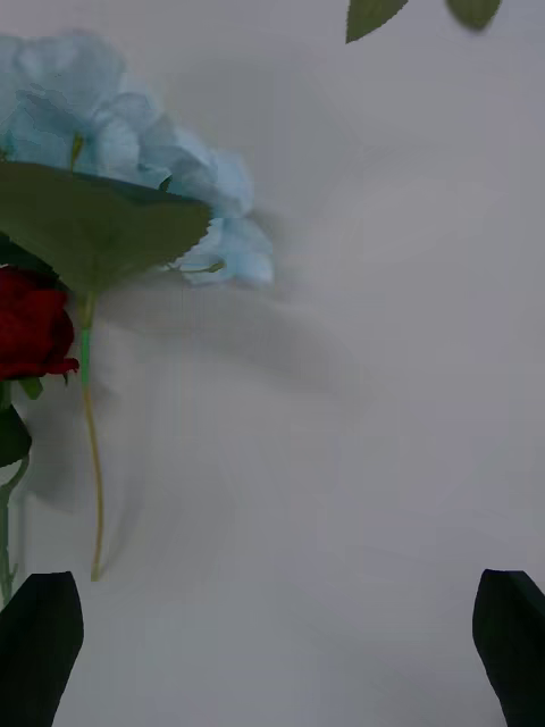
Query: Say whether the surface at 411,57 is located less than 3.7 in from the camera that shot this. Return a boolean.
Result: False
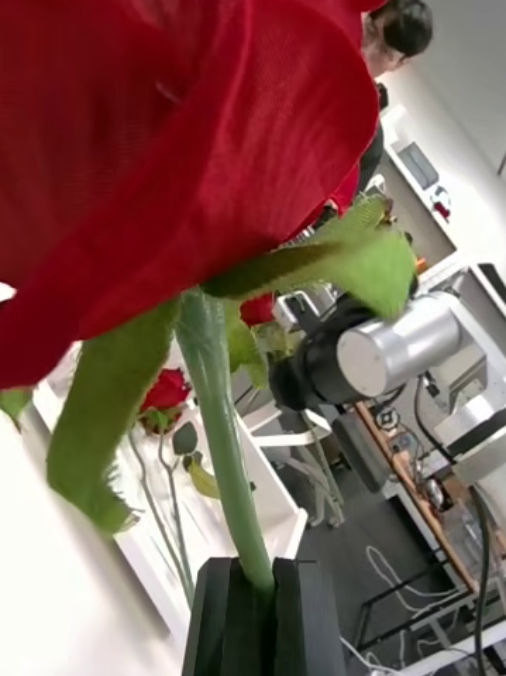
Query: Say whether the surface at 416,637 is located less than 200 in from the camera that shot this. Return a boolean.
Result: True
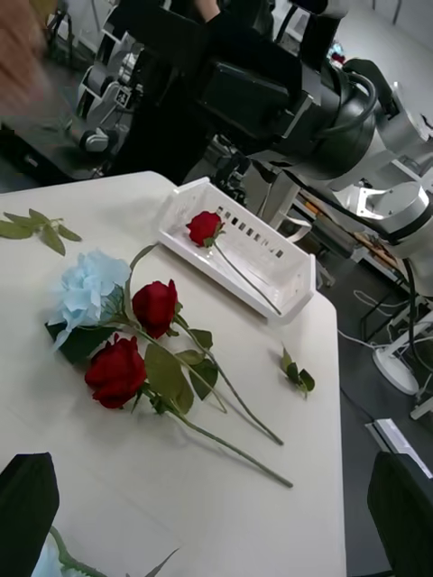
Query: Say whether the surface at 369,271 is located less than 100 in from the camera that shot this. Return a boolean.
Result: False
